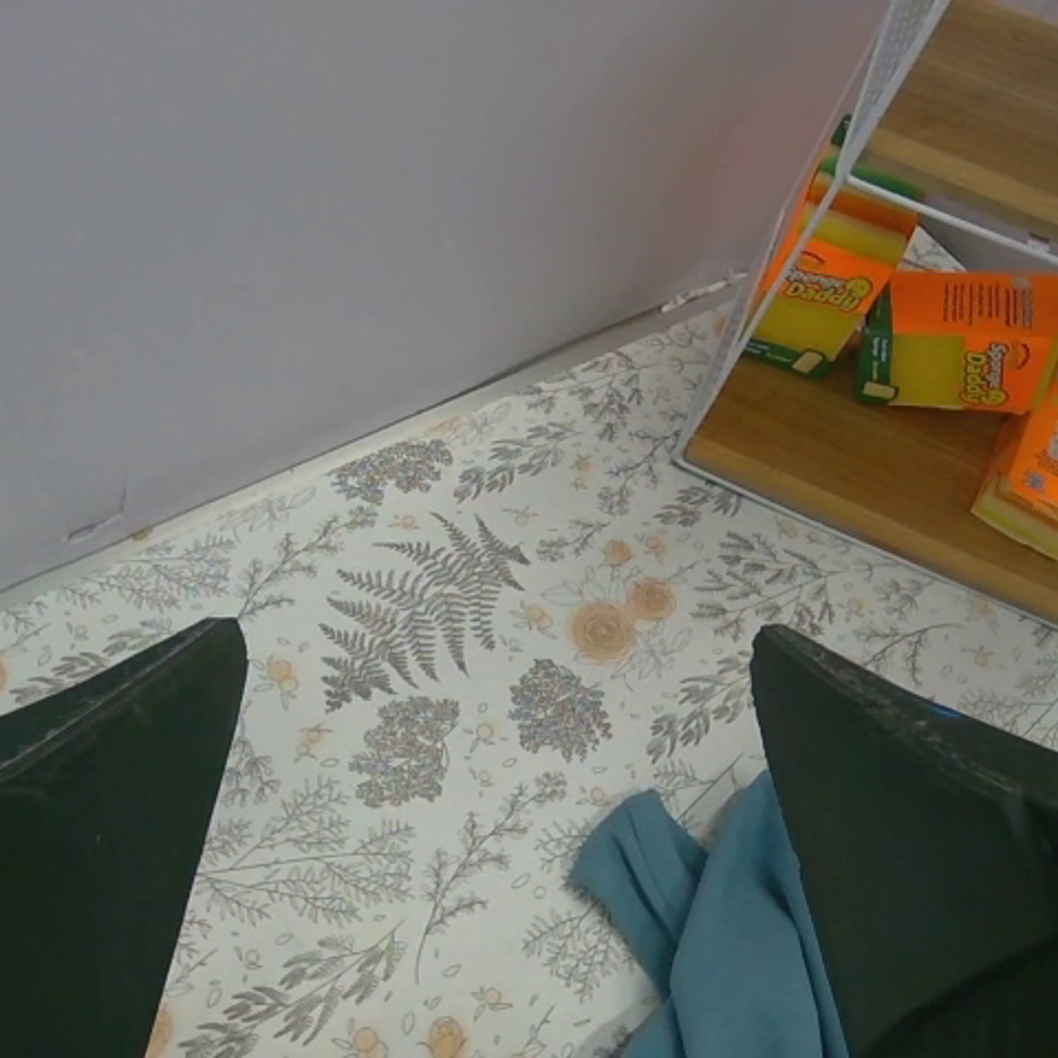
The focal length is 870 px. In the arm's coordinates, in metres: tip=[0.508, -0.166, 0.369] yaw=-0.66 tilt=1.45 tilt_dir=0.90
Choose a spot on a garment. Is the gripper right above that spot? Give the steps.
Garment: pixel (719, 926)
Spot straight below the gripper: (393, 935)
Error right in the image ≈ 0.156 m
Error up in the image ≈ 0.002 m
Image right, in the arm's axes = (cos(yaw), sin(yaw)) = (cos(-0.66), sin(-0.66)) = (0.790, -0.613)
Image up, in the arm's axes = (-sin(yaw), cos(yaw)) = (0.613, 0.790)
Move = error right × image right + error up × image up = 0.156 × (0.790, -0.613) + 0.002 × (0.613, 0.790) = (0.124, -0.094) m
Goal = tip + move = (0.508, -0.166) + (0.124, -0.094) = (0.632, -0.260) m
Distance to move = √(0.124² + (-0.094)²) = 0.156 m
Lined up (within 0.02 m)? 0.156 ≥ 0.02, so no
